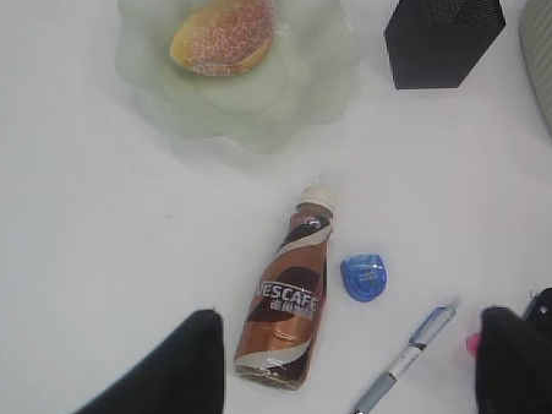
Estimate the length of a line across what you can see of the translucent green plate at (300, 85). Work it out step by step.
True size: about 20.7 cm
Edge pixels: (123, 25), (357, 65)
Size in pixels = sqrt((357 - 123)^2 + (65 - 25)^2) = 237 px
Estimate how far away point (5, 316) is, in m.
0.466
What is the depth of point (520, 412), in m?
0.096
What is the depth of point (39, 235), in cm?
49.3
